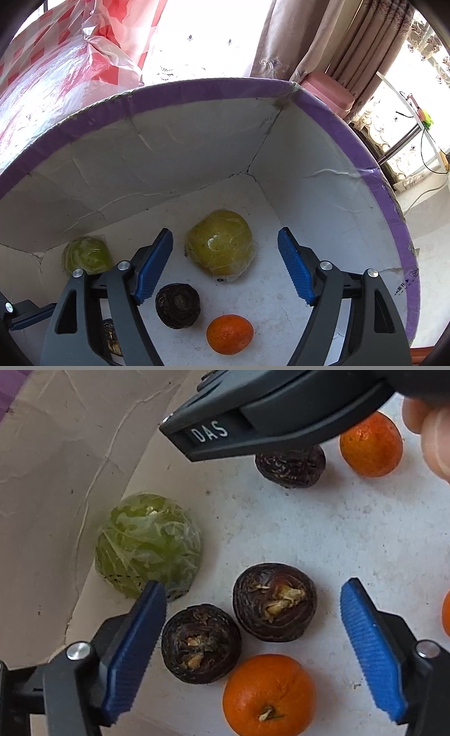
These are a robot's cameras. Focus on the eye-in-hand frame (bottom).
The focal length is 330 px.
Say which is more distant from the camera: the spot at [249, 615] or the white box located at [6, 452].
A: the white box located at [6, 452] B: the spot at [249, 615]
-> B: the spot at [249, 615]
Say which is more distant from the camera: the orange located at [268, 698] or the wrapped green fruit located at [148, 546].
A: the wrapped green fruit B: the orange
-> A: the wrapped green fruit
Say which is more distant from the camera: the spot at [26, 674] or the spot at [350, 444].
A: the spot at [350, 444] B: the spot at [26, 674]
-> A: the spot at [350, 444]
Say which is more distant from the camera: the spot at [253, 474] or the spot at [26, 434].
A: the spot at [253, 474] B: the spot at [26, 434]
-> A: the spot at [253, 474]
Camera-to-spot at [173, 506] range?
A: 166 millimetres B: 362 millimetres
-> A: 166 millimetres
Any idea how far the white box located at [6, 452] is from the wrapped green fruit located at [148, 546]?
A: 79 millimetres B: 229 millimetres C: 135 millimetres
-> A: 79 millimetres
